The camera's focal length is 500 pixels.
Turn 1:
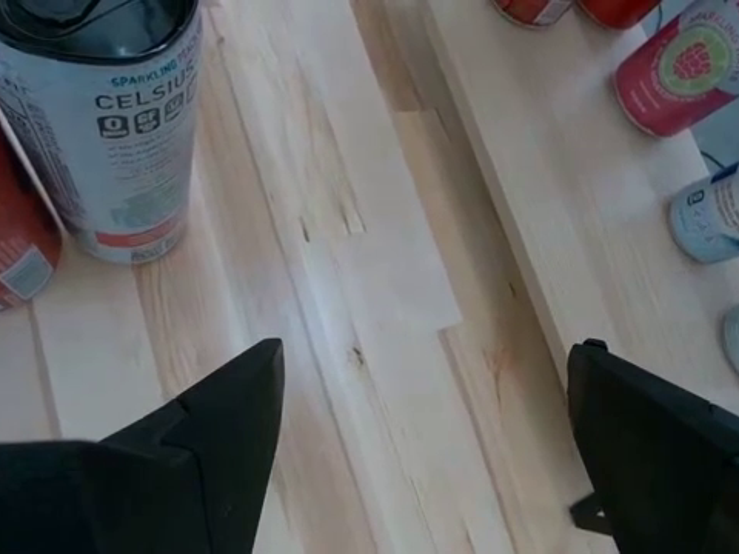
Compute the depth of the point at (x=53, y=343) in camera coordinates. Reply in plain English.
I'd estimate 0.231 metres.
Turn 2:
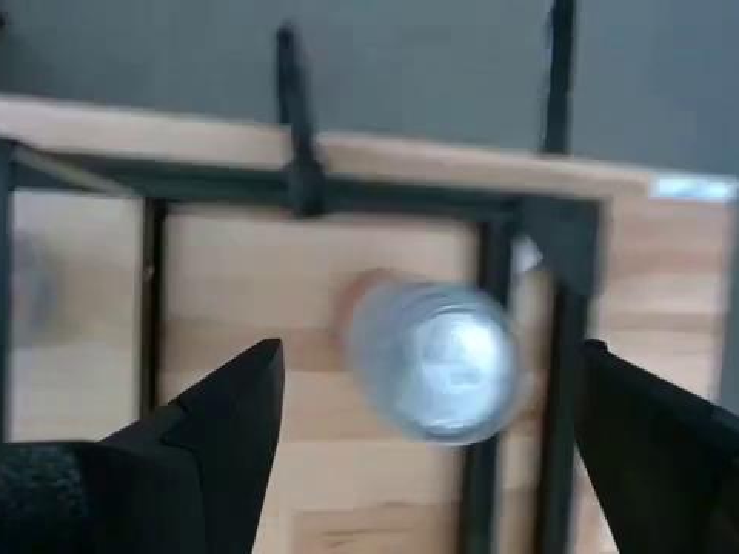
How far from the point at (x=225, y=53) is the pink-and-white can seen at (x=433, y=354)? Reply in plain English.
Approximately 0.989 metres.
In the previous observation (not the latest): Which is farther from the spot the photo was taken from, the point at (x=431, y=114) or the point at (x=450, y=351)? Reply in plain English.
The point at (x=431, y=114) is further away.
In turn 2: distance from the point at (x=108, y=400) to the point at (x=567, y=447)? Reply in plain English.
I'd say 0.272 metres.
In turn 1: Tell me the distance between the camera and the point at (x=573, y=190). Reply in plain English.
Maybe 0.311 metres.
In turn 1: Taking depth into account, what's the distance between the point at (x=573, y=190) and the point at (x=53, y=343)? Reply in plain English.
They're about 0.299 metres apart.
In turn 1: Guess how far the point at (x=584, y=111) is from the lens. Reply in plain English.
Depth: 0.336 metres.
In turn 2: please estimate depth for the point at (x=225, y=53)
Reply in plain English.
It's roughly 0.997 metres from the lens.
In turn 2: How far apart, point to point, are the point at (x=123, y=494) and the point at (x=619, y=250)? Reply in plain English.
Around 0.353 metres, point to point.
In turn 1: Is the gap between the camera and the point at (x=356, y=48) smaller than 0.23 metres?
no
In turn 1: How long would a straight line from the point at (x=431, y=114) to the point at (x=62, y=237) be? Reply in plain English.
They're about 0.240 metres apart.
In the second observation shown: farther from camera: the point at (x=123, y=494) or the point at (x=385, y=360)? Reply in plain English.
The point at (x=385, y=360) is further.
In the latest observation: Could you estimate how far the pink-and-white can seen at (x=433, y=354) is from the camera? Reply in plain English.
Estimated at 0.187 metres.
